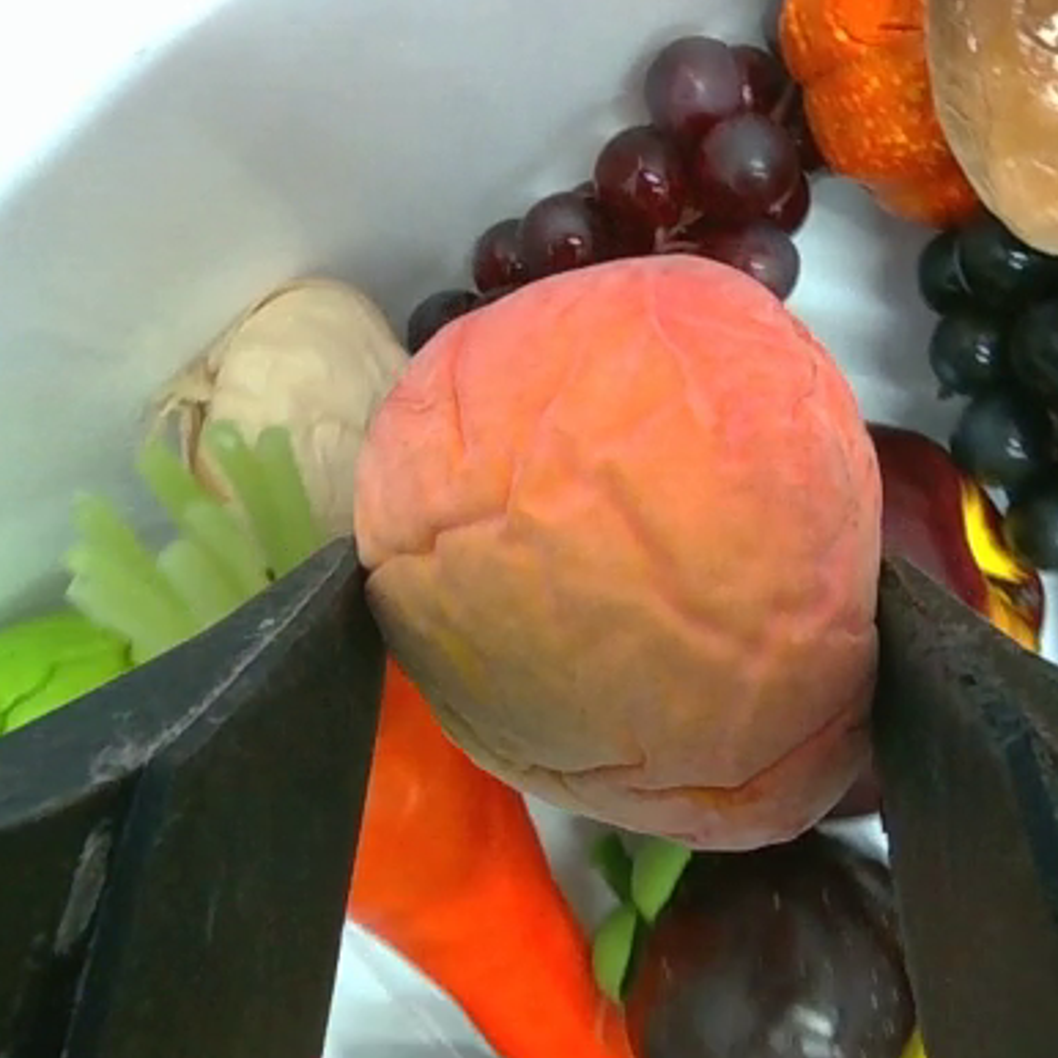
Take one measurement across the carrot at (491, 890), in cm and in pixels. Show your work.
Actual span ≈ 3.1 cm
Edges: (416, 963), (539, 845)
Span in pixels = sqrt((539 - 416)^2 + (963 - 845)^2) = 170 px
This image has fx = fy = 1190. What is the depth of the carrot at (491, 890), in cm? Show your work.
Distance = focal length * actual span / span in pixels = 1190 * 3.1 / 170 = 21.7 cm
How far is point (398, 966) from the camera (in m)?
0.276
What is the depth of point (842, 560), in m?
0.119
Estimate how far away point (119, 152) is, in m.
0.147
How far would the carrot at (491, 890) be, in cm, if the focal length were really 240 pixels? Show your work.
Distance = focal length * actual span / span in pixels = 240 * 3.1 / 170 = 4.4 cm
